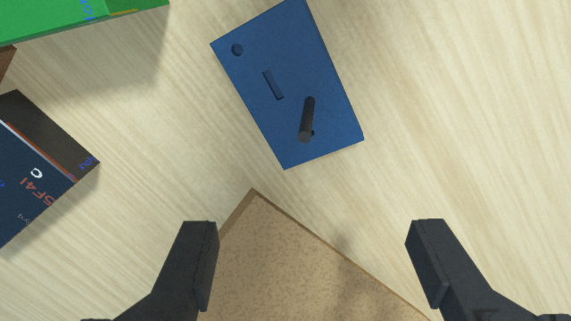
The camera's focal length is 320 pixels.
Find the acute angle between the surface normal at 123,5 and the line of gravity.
90°
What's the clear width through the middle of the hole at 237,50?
6 millimeters
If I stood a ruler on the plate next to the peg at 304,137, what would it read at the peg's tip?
40 millimeters
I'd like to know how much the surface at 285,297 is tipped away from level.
32°
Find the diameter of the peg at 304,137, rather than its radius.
5 millimeters
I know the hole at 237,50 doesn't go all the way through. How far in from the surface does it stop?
4 millimeters
